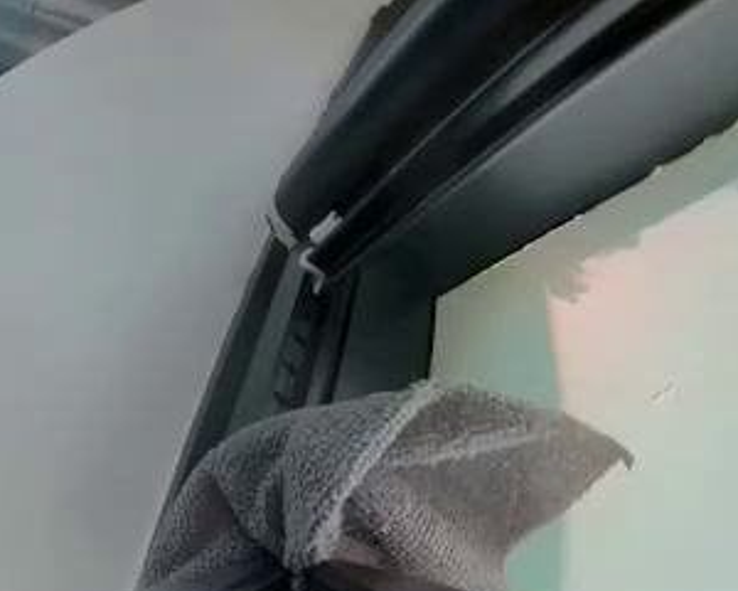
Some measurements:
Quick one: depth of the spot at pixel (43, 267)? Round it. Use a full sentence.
In camera coordinates, the spot at pixel (43, 267) has a depth of 18 cm.

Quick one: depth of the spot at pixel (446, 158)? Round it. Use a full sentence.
In camera coordinates, the spot at pixel (446, 158) has a depth of 13 cm.

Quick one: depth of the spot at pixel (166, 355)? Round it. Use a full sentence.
In camera coordinates, the spot at pixel (166, 355) has a depth of 20 cm.

